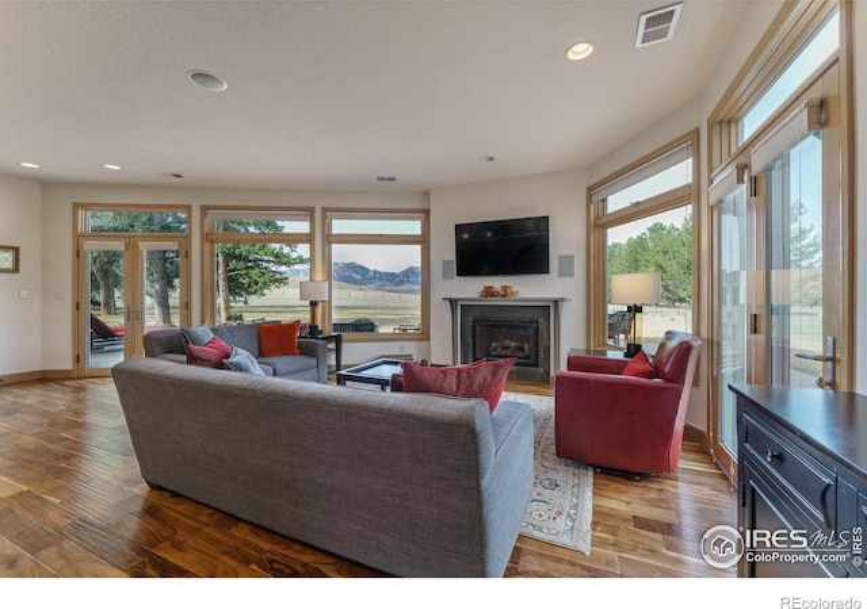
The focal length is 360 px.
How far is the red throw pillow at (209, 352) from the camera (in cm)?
264.5
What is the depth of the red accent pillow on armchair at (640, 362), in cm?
238.5
